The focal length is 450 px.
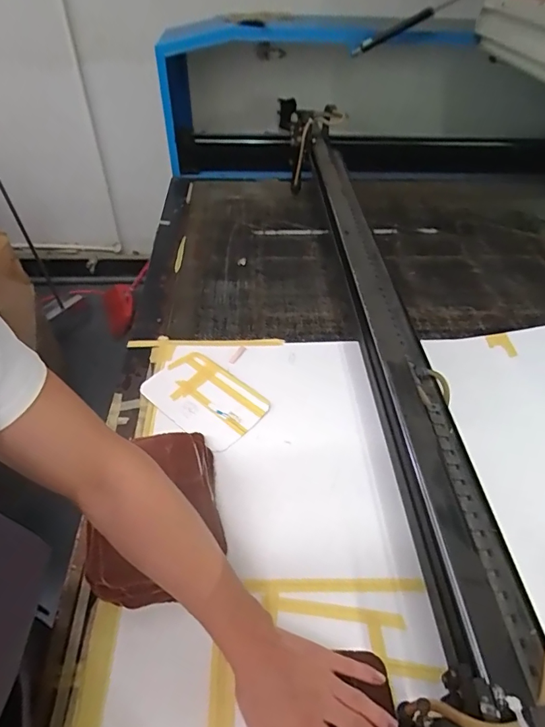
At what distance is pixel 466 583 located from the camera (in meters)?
0.401

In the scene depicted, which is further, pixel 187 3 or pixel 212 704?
pixel 187 3

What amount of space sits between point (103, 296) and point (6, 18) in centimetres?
96.8

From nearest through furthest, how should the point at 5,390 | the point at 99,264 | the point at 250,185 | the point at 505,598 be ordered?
the point at 5,390
the point at 505,598
the point at 250,185
the point at 99,264

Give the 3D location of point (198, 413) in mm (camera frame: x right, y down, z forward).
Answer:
(-118, 80, 707)

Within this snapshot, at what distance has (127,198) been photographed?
1.770 meters

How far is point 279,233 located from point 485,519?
80.0cm

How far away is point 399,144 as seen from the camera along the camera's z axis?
4.079 ft

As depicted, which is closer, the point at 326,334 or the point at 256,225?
the point at 326,334

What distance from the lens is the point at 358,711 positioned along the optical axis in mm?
439

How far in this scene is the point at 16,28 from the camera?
148.0 cm

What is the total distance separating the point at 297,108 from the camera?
1.237m

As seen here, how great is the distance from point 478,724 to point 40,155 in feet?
6.729

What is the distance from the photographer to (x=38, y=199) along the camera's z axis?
1795mm

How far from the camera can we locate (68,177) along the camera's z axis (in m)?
1.757

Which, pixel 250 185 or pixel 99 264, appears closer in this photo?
pixel 250 185

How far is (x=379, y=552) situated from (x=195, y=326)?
1.658 feet

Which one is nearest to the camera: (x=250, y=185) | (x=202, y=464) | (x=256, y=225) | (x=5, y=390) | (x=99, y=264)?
(x=5, y=390)

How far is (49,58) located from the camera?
1502 millimetres

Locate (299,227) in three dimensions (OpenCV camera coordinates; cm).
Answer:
(6.5, -33.2, 108.4)

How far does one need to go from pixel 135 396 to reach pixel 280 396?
0.236 metres

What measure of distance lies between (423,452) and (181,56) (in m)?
1.228

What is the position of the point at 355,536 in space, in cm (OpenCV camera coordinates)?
(11.1, 23.1, 59.6)
